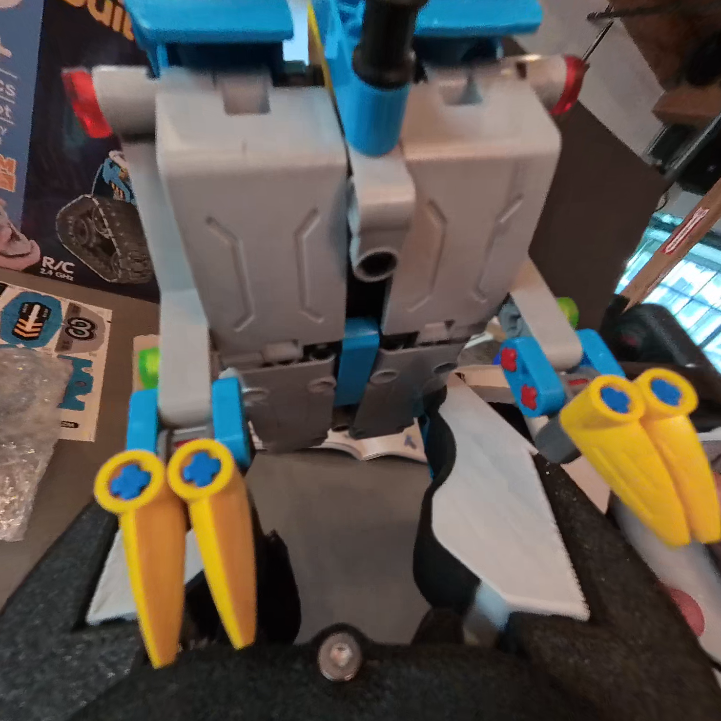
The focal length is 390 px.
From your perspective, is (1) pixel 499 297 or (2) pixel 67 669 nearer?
(2) pixel 67 669

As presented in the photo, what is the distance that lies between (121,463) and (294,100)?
2.39 inches

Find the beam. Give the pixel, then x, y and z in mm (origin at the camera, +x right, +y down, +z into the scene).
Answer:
[333, 9], at (-4, -49, 62)

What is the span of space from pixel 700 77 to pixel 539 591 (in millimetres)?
5882

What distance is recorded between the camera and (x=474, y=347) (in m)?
0.501

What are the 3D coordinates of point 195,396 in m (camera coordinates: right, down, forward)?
(-0.030, 0.007, 0.069)

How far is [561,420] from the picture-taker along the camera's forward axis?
0.241 ft

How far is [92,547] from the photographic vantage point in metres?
0.064

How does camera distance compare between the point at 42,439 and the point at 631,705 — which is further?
the point at 42,439

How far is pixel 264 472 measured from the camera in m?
0.272

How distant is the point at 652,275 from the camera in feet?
13.143

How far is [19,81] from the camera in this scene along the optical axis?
0.266 metres

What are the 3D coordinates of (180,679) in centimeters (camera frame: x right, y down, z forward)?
(-2.2, 4.0, 4.4)

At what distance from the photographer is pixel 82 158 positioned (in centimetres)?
30.2

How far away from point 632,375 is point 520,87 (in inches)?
5.04

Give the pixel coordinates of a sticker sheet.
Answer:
[29,323]

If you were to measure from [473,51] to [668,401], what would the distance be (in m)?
0.067

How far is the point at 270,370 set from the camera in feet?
0.289

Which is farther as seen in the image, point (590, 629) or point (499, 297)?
point (499, 297)
